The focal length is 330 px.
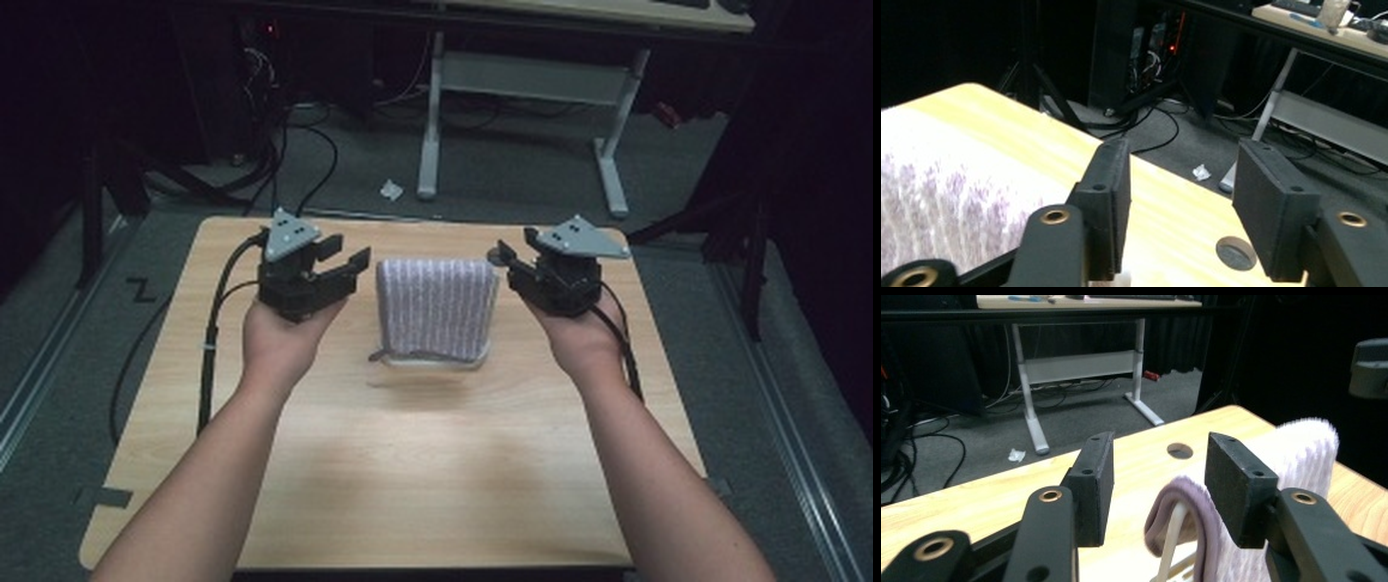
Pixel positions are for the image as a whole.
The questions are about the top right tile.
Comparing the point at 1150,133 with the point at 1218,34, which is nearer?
the point at 1218,34

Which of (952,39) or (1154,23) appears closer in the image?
(952,39)

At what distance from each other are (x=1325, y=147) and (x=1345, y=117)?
1.614ft

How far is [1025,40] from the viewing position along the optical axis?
1451mm

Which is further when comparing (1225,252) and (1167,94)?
(1167,94)

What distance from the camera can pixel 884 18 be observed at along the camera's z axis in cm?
110.7

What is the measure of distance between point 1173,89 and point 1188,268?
1.821 metres

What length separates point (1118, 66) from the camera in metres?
1.602

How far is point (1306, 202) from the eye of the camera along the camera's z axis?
0.069 m

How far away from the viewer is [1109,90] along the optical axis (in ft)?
5.528

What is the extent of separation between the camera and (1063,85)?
1.622 meters

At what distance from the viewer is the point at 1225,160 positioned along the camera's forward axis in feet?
5.251

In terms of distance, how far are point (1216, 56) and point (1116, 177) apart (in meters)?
1.569

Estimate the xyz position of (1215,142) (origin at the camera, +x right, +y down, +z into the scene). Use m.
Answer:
(0.437, -0.004, 1.728)

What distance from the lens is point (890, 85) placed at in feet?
3.897

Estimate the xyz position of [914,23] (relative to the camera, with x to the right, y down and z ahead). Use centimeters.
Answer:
(-75.5, -41.5, 118.3)

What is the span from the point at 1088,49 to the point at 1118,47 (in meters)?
0.154
